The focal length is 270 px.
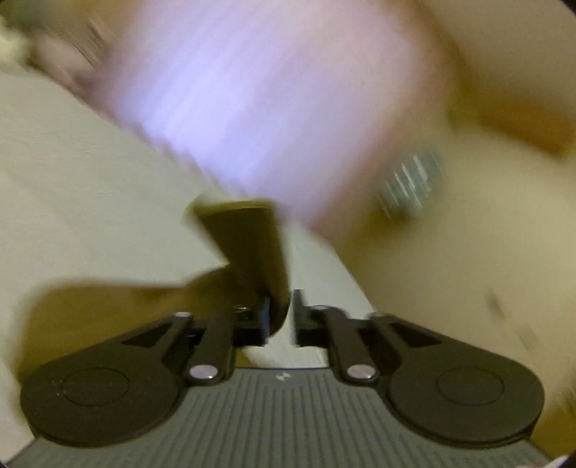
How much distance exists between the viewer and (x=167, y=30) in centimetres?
101.8

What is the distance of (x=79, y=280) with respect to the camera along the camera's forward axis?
234mm

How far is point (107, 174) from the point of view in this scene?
1.382 ft

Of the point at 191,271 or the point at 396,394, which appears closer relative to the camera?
the point at 396,394

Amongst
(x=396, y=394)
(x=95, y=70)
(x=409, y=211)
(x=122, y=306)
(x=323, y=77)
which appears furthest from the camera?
(x=409, y=211)

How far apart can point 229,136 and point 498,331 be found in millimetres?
2120

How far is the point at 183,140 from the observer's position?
1.394m

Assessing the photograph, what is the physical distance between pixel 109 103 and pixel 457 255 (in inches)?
97.38

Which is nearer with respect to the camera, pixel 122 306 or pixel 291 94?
pixel 122 306

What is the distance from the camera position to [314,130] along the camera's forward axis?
1.637 meters

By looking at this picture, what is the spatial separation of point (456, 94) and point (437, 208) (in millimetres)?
1060

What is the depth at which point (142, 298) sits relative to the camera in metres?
0.289

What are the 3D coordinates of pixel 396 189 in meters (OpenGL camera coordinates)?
(0.884, 0.349, -2.003)

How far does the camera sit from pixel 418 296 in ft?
5.896

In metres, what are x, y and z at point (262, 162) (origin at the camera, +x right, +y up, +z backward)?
(-0.155, 0.445, -1.645)

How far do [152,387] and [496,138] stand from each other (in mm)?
2504

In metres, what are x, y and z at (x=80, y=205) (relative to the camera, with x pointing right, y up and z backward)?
(-0.313, 0.042, -0.316)

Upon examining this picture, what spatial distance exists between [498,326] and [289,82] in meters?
2.045

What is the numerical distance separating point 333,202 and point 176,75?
1.426 m

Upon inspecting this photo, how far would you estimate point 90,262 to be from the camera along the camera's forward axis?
0.866ft

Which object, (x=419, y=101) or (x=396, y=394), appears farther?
(x=419, y=101)

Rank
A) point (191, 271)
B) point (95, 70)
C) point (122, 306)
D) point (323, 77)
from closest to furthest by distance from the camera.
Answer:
1. point (122, 306)
2. point (191, 271)
3. point (95, 70)
4. point (323, 77)

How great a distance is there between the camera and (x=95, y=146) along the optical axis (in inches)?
17.76
